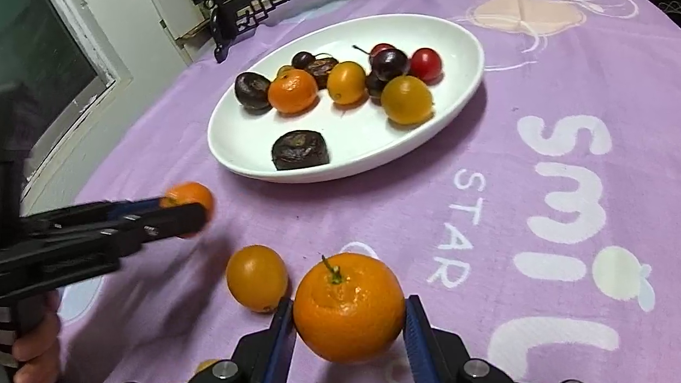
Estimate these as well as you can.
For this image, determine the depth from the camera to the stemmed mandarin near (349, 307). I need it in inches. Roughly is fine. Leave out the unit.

4

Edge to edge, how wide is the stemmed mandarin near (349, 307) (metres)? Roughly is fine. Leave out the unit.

0.04

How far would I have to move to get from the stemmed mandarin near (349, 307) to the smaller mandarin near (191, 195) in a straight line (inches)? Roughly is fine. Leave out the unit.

6

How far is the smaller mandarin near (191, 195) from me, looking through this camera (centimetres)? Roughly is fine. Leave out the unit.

19

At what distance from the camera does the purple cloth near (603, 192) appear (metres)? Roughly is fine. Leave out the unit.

0.16

